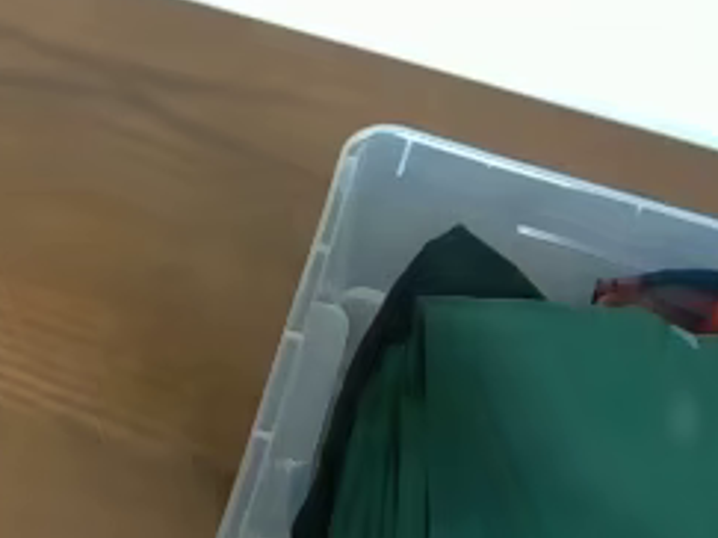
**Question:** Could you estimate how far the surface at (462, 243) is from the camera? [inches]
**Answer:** 21 in

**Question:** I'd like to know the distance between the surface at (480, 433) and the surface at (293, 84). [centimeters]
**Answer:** 37 cm

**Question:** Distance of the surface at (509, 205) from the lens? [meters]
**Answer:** 0.52 m

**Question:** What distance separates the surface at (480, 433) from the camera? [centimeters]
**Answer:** 41 cm

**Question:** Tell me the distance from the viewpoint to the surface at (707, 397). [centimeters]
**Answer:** 43 cm

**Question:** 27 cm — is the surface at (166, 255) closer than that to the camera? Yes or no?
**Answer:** no

